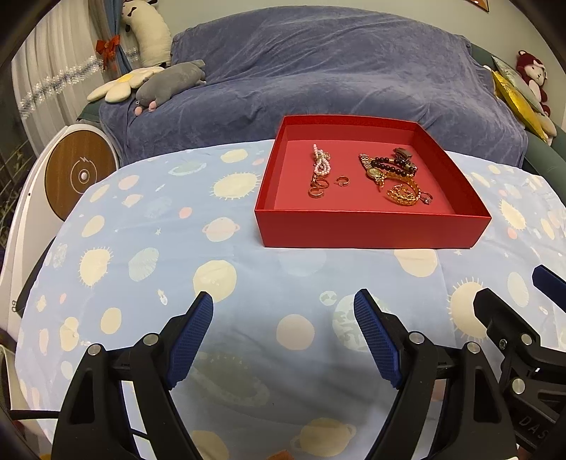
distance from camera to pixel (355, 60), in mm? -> 797 mm
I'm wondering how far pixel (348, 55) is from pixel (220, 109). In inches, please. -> 28.4 in
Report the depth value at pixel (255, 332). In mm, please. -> 163 mm
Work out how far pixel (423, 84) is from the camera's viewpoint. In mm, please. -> 702 mm
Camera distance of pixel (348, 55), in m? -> 0.792 m
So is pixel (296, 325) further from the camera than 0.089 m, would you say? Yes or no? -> yes
